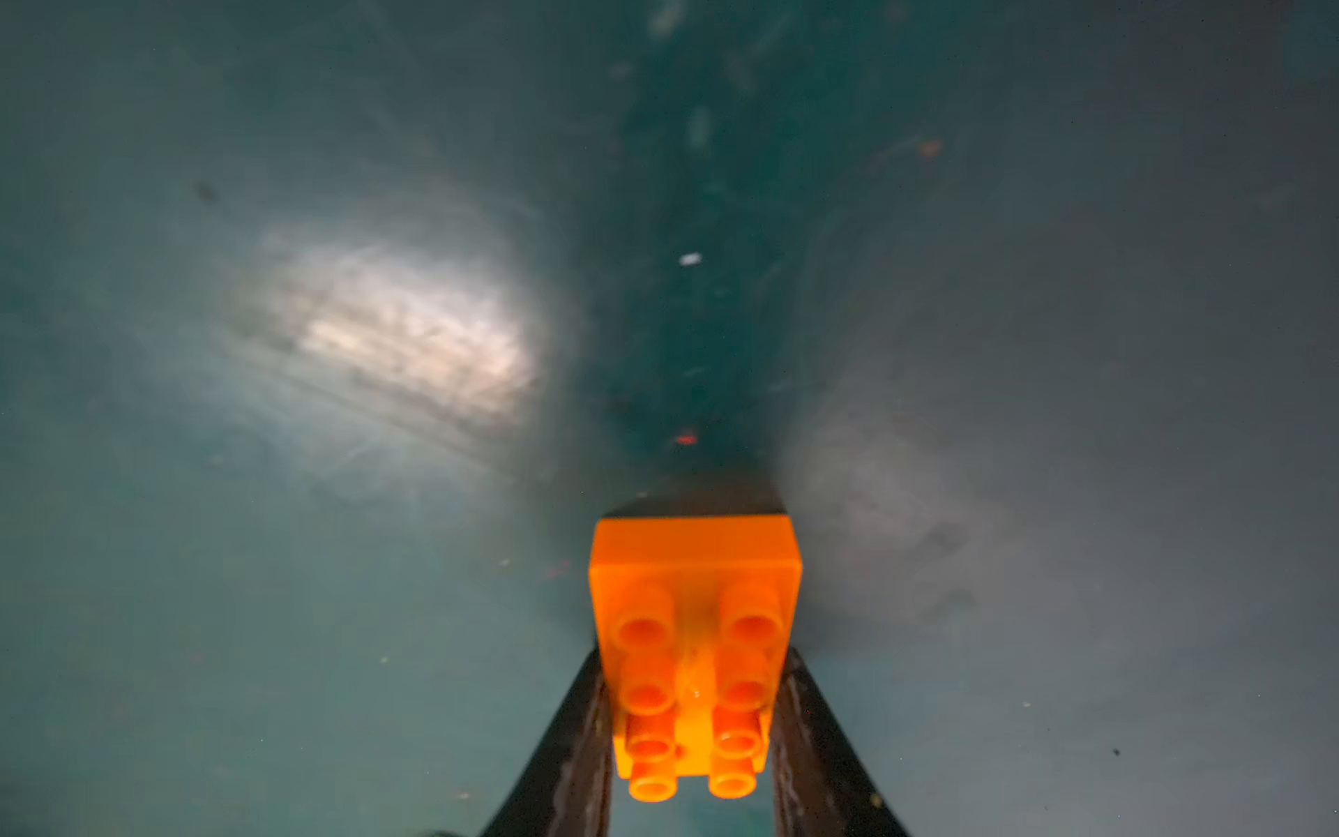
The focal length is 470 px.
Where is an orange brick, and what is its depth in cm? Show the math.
Location: (694, 582)
Edge pixels: (602, 660), (784, 656)
Size in pixels = sqrt((784 - 602)^2 + (660 - 656)^2) = 182 px
Actual size ≈ 3.0 cm
Depth = focal length * actual size / size in pixels = 470 * 3.0 / 182 = 7.7 cm
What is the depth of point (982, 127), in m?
0.055
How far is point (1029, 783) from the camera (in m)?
0.140
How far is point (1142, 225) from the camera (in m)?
0.061
